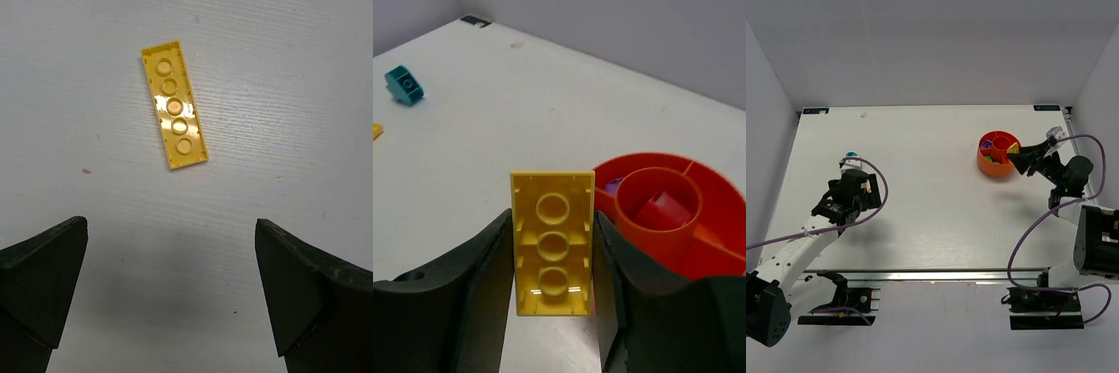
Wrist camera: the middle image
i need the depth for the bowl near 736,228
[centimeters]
About 27.5 centimeters
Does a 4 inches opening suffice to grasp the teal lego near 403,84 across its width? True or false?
True
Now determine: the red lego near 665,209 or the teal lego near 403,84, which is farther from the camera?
The teal lego
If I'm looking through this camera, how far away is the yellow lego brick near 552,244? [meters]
About 0.133 meters
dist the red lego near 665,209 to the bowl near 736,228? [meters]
About 0.078 meters
